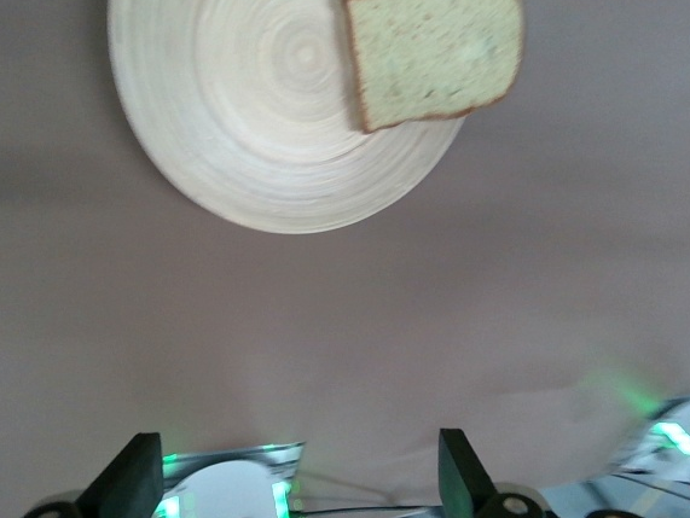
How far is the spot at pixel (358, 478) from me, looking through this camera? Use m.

It's roughly 0.769m from the lens.

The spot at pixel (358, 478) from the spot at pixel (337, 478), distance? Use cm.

I'd say 4.1cm.

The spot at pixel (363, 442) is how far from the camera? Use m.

It's roughly 0.719m from the lens.

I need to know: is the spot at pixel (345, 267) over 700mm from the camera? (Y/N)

N

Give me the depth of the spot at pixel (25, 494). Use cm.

It's roughly 53.5cm from the lens.

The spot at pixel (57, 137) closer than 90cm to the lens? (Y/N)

Y

